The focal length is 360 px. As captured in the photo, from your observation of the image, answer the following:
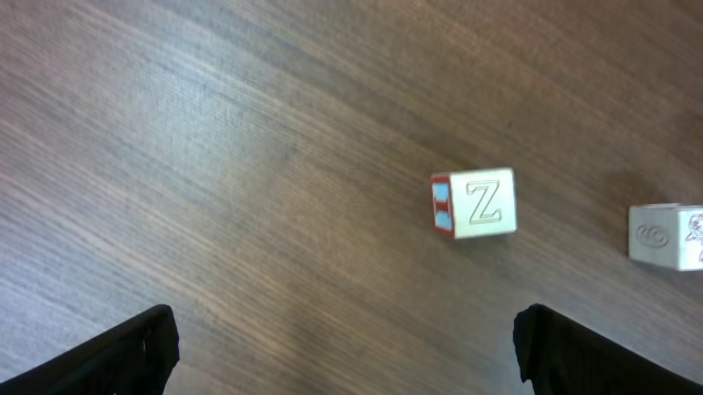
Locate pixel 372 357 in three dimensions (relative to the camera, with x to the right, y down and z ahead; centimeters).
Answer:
(1.1, 8.6, 19.3)

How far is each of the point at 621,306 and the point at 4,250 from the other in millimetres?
332

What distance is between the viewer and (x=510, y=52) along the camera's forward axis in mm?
195

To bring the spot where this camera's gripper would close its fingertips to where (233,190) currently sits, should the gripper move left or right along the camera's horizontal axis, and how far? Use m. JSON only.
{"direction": "left", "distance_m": 0.061}

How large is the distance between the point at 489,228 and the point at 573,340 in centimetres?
9.3

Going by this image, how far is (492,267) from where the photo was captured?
0.198 meters

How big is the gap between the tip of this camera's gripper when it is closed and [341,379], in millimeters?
116

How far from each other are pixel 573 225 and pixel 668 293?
74 millimetres

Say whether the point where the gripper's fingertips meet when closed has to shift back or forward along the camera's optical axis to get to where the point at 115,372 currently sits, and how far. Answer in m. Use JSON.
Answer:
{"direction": "back", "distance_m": 0.024}

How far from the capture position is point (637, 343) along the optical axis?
20.8 centimetres

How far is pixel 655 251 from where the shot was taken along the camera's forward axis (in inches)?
7.38

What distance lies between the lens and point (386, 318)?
193 mm

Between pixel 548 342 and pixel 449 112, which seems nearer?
pixel 548 342

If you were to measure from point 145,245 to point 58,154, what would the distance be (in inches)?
2.42

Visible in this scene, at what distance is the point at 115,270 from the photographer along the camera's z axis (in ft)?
0.589

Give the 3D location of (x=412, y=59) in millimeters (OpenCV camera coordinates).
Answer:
(32, -74, 190)

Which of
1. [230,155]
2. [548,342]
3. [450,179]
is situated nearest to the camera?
[548,342]

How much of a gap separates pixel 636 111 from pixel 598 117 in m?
0.024

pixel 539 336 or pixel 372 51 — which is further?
pixel 372 51

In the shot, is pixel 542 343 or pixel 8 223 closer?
pixel 542 343

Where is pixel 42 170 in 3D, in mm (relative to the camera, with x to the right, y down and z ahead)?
(-154, -14, 175)

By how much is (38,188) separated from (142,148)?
0.053 metres

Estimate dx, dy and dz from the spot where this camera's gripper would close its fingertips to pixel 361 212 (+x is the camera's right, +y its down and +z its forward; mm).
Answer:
(6, -26, 95)

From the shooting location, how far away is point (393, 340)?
0.194 meters

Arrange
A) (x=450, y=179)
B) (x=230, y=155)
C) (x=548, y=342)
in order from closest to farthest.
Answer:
(x=548, y=342) → (x=450, y=179) → (x=230, y=155)

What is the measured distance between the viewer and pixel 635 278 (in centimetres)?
20.6

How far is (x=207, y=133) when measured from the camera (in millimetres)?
182
